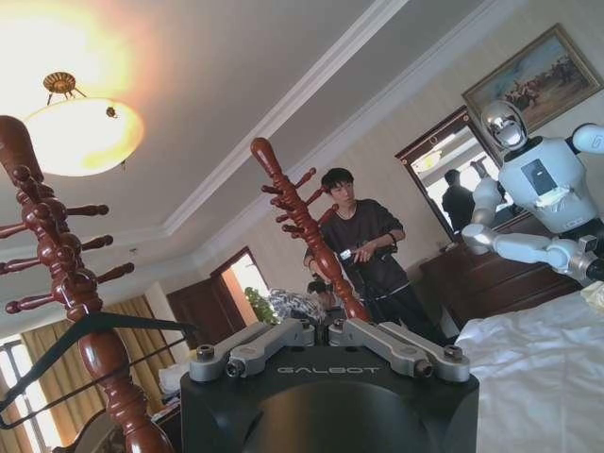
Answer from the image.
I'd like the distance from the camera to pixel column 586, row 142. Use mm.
1432 millimeters.
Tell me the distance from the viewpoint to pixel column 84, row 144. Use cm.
179.8 centimeters.
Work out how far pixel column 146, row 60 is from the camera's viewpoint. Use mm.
2030 millimeters.
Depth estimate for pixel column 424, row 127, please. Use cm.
349.3 centimeters.
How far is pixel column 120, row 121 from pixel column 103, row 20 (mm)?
453 millimeters.
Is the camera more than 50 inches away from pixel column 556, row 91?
Yes.
